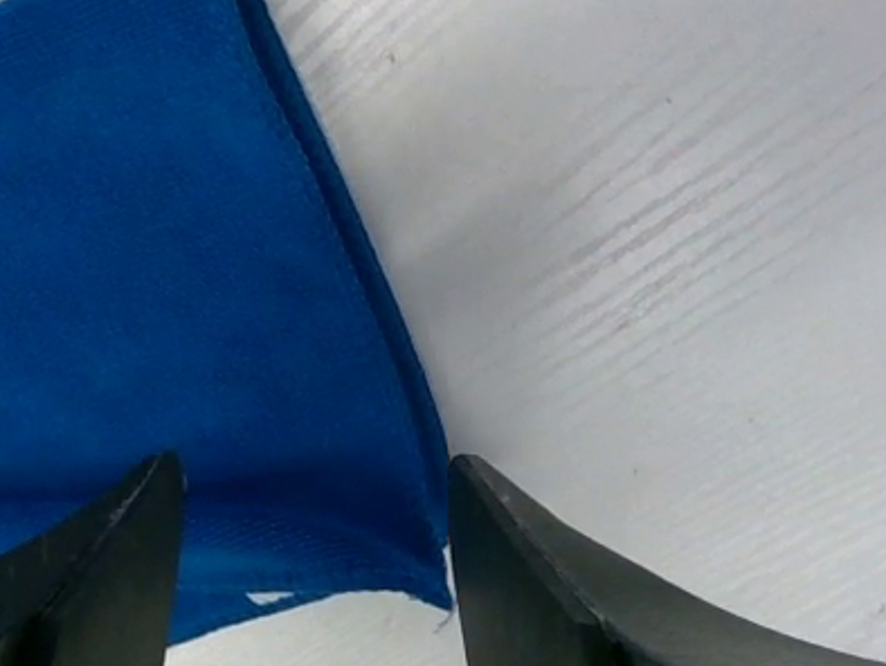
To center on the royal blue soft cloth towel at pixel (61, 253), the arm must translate left.
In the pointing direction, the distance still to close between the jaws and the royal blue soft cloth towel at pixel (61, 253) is 2.4 in.
